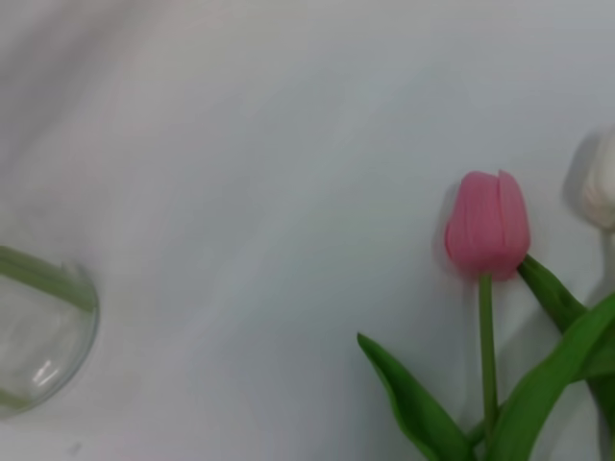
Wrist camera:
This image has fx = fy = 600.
By what amount is the spot at x=219, y=163 deeper than the spot at x=492, y=274?
(1) 6.0 cm (2) 22.0 cm (3) 11.5 cm
1
Please report the distance between the lens and the pink bud at x=487, y=223.
(1) 11.0 cm (2) 49.5 cm (3) 5.2 cm (4) 23.3 cm
4
So how far away from us is the spot at x=552, y=50 in this picture?
(1) 55.0 cm (2) 30.6 cm
2
If I'm looking through this camera, how far away is the spot at x=58, y=383?
(1) 17.3 cm (2) 11.2 cm (3) 26.5 cm (4) 7.3 cm
3
Can you tell how far the spot at x=591, y=221 is from the camera?
(1) 26.0 cm (2) 54.0 cm (3) 18.0 cm (4) 37.5 cm
1
The spot at x=394, y=199: more than 45 cm from the lens or not?
(1) No (2) Yes
1
From where this photo was taken, how far away is the spot at x=29, y=344?
(1) 231.4 cm (2) 54.6 cm (3) 112.4 cm (4) 26.5 cm
4
